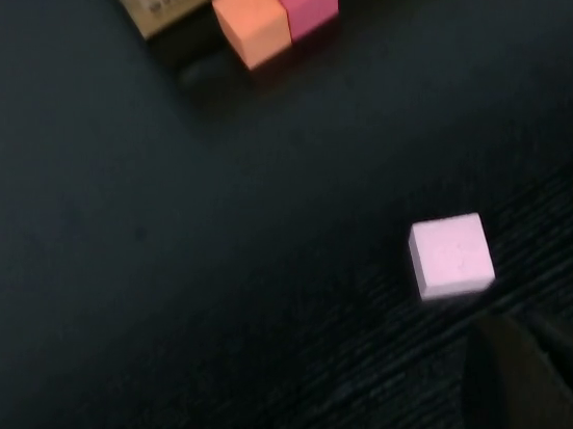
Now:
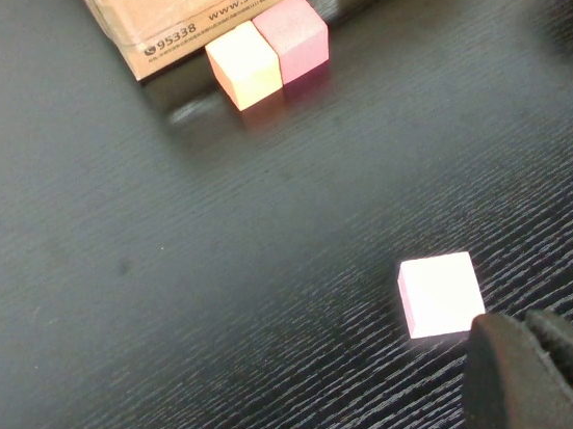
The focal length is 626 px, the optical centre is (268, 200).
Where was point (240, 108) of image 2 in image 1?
[249, 66]
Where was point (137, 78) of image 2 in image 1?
[144, 37]
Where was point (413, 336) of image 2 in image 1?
[423, 297]
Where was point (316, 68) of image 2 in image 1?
[325, 21]
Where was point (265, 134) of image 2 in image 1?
[275, 95]
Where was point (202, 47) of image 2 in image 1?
[208, 1]
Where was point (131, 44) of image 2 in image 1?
[136, 0]
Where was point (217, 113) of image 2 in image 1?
[226, 72]
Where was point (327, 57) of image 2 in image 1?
[336, 10]
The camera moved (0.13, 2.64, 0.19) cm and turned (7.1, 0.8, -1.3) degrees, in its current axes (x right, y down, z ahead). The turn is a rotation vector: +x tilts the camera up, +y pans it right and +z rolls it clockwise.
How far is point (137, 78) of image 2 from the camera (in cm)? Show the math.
Same point in image 1: (144, 37)
Lens distortion: small
Without the rotation = (144, 37) rotated by (-7.1, -0.8, 1.3) degrees = (141, 115)
Shift in y = 115 - 78 = 37 px
Pixels from centre = 115 - 200 = -85 px
Depth = (focal length * move down - pixels from centre * move ahead) / shift = (626 * 2.64 - (-85) * 0.19) / 37 = (1652.64 - (-16.15)) / 37 = 1668.79 / 37 = 45.1 cm
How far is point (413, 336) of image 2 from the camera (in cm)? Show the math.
Same point in image 1: (423, 297)
Lens distortion: small
Without the rotation = (423, 297) rotated by (-7.1, -0.8, 1.3) degrees = (415, 381)
Shift in y = 381 - 336 = 45 px
Pixels from centre = 381 - 200 = 181 px
Depth = (focal length * move down - pixels from centre * move ahead) / shift = (626 * 2.64 - 181 * 0.19) / 45 = (1652.64 - 34.39) / 45 = 1618.25 / 45 = 36.0 cm
